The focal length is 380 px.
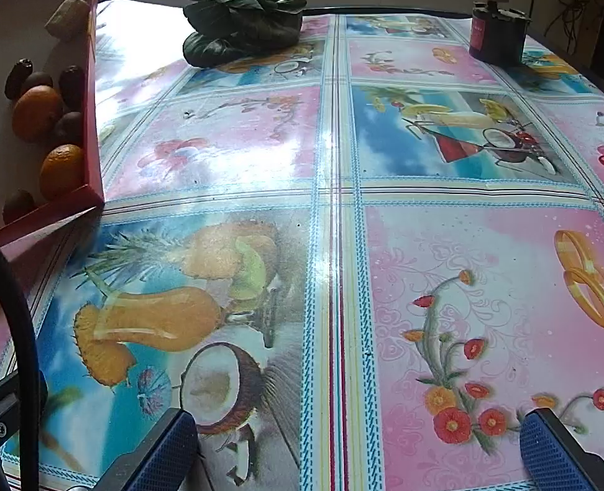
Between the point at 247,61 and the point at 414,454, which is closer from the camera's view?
the point at 414,454

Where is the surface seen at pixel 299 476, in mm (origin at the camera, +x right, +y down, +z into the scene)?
(-2, 66, 97)

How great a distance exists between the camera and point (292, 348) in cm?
12.8

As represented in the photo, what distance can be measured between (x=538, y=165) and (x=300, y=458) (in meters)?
0.20

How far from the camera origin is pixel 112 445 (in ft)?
0.35

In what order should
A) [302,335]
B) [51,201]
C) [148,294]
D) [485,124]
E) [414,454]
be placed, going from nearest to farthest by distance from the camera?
[414,454], [302,335], [148,294], [51,201], [485,124]

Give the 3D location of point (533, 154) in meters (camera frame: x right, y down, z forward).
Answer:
(0.137, -0.061, 0.198)

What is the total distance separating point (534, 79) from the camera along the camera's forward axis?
0.29m

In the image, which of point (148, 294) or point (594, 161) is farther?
point (594, 161)

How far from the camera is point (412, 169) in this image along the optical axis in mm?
191

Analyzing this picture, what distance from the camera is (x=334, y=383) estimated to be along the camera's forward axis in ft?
0.38

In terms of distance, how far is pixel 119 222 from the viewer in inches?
7.49

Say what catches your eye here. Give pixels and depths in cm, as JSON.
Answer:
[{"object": "pink label", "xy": [478, 33], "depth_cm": 31.5}, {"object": "fruit-print tablecloth", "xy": [412, 238], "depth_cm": 15.8}]

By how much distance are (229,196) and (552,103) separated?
267mm

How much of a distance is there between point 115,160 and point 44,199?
0.07m

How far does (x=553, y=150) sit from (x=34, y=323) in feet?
1.01

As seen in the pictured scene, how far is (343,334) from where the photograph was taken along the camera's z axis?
129mm

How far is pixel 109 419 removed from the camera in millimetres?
115
